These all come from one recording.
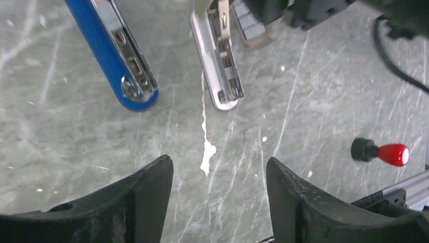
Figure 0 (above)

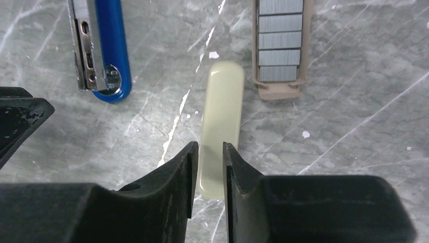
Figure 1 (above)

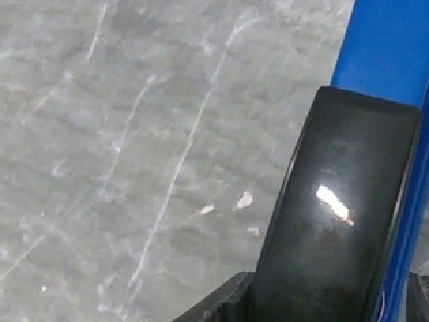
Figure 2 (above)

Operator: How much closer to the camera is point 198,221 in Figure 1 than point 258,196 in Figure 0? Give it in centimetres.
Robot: 8.8 cm
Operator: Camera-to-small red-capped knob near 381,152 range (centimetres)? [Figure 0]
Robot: 39.2 cm
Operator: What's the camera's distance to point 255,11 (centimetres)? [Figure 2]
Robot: 20.5 cm
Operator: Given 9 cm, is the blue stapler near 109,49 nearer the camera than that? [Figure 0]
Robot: Nope
